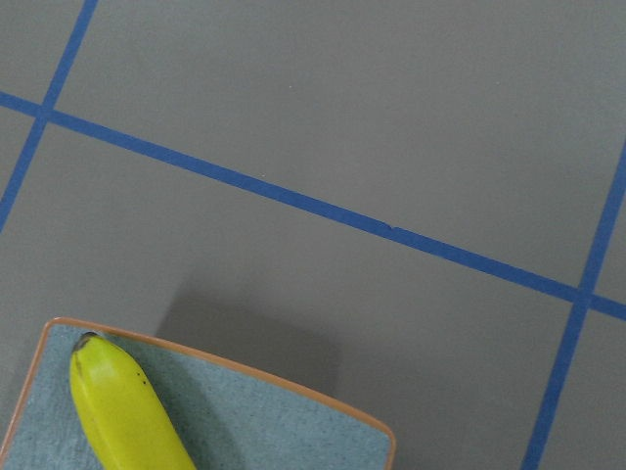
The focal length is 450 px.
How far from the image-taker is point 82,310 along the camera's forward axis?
1.072 feet

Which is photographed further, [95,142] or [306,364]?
[95,142]

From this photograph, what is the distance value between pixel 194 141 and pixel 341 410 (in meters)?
0.214

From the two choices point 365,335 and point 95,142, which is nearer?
point 365,335

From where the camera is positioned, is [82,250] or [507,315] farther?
[82,250]

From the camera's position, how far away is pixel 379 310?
1.036 feet

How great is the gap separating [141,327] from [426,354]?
0.201 m

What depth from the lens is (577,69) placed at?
1.067 ft

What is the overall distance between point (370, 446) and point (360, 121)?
21.4 cm

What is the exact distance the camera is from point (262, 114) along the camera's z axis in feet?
1.098

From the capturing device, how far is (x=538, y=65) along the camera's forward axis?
32.7cm

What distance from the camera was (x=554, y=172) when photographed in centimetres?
31.9

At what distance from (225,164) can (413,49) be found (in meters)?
0.162

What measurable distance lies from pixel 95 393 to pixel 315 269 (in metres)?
0.154

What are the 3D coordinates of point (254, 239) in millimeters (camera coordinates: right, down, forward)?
(-42, 2, 325)

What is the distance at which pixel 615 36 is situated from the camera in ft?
1.070

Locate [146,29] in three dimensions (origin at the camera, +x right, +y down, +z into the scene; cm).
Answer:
(-12.8, -15.8, 34.7)

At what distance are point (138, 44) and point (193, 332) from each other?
221 mm

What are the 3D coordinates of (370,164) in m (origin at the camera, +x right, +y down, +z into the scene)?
(0.041, -0.052, 0.327)

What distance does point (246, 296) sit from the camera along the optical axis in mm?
322

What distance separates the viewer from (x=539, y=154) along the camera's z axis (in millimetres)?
321
